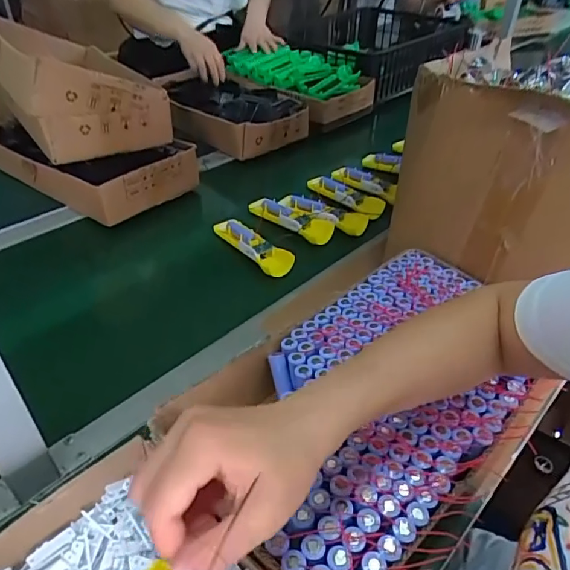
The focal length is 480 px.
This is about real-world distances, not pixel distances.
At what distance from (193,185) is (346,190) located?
279 mm

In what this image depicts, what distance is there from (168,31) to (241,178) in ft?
1.002

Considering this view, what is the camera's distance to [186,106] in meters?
0.944

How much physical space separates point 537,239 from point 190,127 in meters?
0.709

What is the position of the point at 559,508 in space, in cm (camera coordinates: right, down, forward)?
(15.3, 12.5, 26.7)

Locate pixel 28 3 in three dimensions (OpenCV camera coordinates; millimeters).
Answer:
(-1212, -1326, 2261)

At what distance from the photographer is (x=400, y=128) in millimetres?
1115

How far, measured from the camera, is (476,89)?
20.23 inches

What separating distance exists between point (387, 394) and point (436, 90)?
0.395 meters

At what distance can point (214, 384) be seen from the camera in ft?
1.520

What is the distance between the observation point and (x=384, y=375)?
1.110 ft

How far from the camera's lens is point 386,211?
2.598 ft

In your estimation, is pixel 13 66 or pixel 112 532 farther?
pixel 13 66

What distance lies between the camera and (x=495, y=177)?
20.91 inches

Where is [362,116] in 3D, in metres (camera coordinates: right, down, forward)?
(0.173, -0.376, 1.067)

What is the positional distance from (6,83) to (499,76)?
2.352 ft

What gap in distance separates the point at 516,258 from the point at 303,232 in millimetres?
311

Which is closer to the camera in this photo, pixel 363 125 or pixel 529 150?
pixel 529 150

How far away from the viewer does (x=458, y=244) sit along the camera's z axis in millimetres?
587

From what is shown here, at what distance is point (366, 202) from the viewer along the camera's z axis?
2.619 ft

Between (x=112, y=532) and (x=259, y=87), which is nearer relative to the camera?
(x=112, y=532)

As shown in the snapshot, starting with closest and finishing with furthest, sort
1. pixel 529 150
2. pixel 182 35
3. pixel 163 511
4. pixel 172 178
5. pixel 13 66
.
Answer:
1. pixel 163 511
2. pixel 529 150
3. pixel 13 66
4. pixel 172 178
5. pixel 182 35

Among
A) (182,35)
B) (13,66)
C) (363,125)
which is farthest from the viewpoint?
(363,125)
